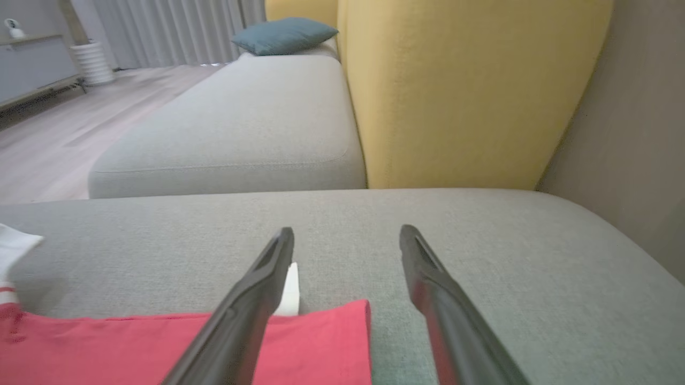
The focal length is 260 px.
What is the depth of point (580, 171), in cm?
40.3
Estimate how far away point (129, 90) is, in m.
2.31
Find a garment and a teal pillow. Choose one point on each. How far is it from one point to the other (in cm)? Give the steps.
Garment: at (82, 351), depth ≈ 17.0 cm
Teal pillow: at (284, 36), depth ≈ 134.0 cm
Offset across the image ≈ 101.6 cm
Depth offset = 134.0 - 17.0 = 117.0 cm
Distance = √(offset across the image² + depth offset²) = √(101.6² + 117.0²) = 155.0 cm
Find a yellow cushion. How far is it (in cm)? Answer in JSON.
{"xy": [469, 68], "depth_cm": 34.0}
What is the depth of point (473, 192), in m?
0.36
